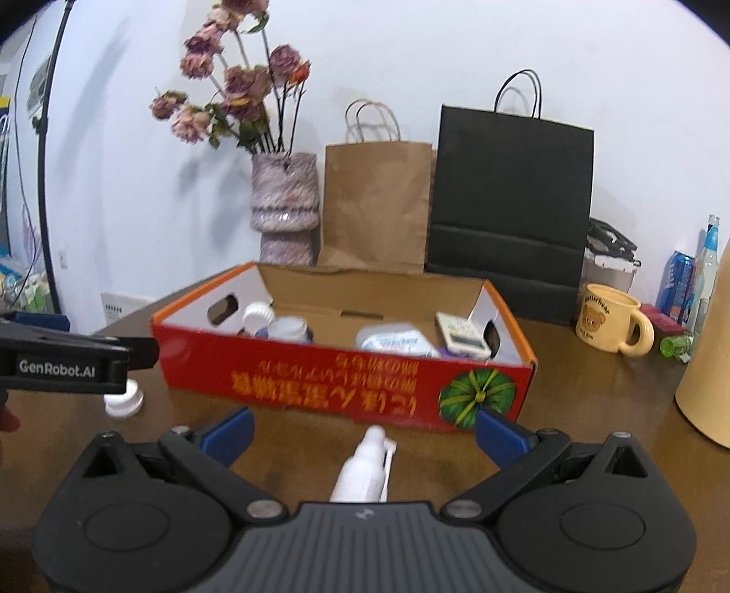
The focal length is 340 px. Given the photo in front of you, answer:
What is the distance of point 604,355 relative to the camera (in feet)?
1.325

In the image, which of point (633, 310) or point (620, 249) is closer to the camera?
point (633, 310)

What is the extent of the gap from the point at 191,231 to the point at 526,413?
2.863 feet

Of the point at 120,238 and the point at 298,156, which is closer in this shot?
the point at 298,156

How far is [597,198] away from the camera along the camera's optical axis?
0.500 metres

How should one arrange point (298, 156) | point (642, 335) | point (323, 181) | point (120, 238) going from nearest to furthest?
point (642, 335)
point (298, 156)
point (323, 181)
point (120, 238)

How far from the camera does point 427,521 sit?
0.053 meters

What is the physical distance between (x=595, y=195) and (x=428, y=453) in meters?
0.579

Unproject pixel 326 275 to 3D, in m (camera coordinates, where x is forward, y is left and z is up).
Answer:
(0.468, 0.056, 0.075)

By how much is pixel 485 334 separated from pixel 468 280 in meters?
0.096

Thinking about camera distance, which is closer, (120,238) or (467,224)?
(467,224)

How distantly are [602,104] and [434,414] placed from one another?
2.146ft

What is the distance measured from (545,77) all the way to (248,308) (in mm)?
656

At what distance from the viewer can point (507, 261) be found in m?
0.496

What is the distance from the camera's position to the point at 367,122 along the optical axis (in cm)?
57.5

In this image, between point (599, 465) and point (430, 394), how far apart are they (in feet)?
0.613

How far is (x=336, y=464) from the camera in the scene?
0.756 feet

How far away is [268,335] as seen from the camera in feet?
1.204

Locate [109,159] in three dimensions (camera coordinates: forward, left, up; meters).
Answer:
(0.791, 0.871, 0.576)

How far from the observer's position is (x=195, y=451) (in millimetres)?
74

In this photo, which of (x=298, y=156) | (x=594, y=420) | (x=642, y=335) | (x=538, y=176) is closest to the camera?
(x=594, y=420)

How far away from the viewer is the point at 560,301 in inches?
19.17

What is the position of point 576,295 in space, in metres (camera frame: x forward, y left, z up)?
(0.475, -0.342, 0.055)
